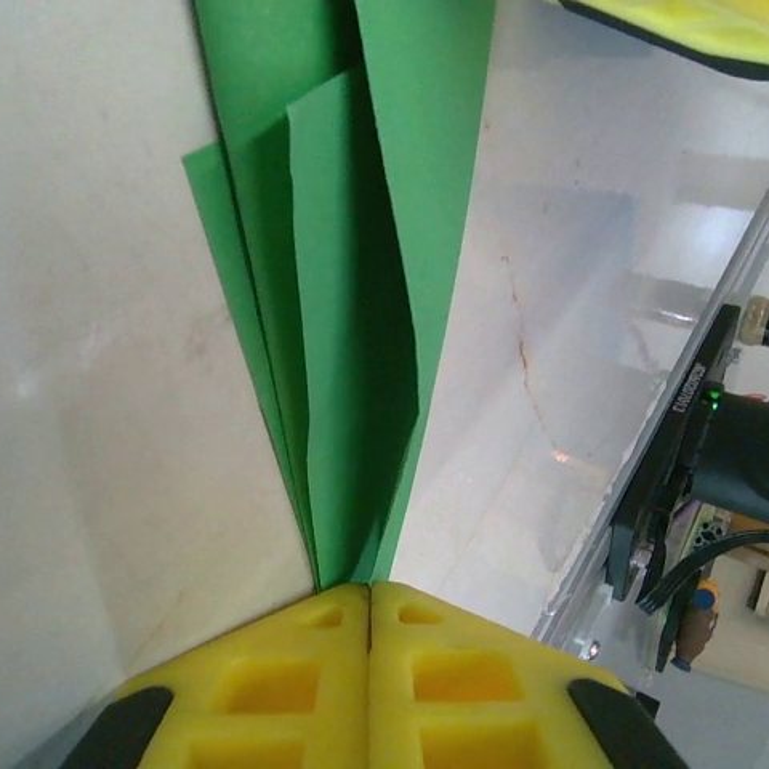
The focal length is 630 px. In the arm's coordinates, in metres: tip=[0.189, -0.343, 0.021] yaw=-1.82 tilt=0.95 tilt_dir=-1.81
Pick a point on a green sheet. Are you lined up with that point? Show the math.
Green sheet: at (332, 212)
Going straight down, the gripper lands at: (346, 605)
Error right in the picture ≈ -0.004 m
Error up in the picture ≈ 0.059 m
Picture right, in the arm's axes = (cos(yaw), sin(yaw)) = (cos(-1.82), sin(-1.82)) = (-0.247, -0.969)
Picture up, in the arm's axes = (-sin(yaw), cos(yaw)) = (0.969, -0.247)
Move = error right × picture right + error up × picture up = -0.004 × (-0.247, -0.969) + 0.059 × (0.969, -0.247) = (0.058, -0.011) m
Target = tip + move = (0.189, -0.343) + (0.058, -0.011) = (0.247, -0.354) m
Distance to move = √(0.058² + (-0.011)²) = 0.059 m
Lined up (within 0.02 m)? 0.059 ≥ 0.02, so no
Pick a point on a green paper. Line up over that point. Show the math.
Green paper: at (356, 319)
Going straight down, the gripper lands at: (346, 605)
Error right in the picture ≈ 0.001 m
Error up in the picture ≈ 0.046 m
Picture right, in the arm's axes = (cos(yaw), sin(yaw)) = (cos(-1.82), sin(-1.82)) = (-0.247, -0.969)
Picture up, in the arm's axes = (-sin(yaw), cos(yaw)) = (0.969, -0.247)
Move = error right × picture right + error up × picture up = 0.001 × (-0.247, -0.969) + 0.046 × (0.969, -0.247) = (0.044, -0.012) m
Target = tip + move = (0.189, -0.343) + (0.044, -0.012) = (0.233, -0.355) m
Distance to move = √(0.044² + (-0.012)²) = 0.046 m
Lined up before moving (within 0.02 m)? 0.046 ≥ 0.02, so no
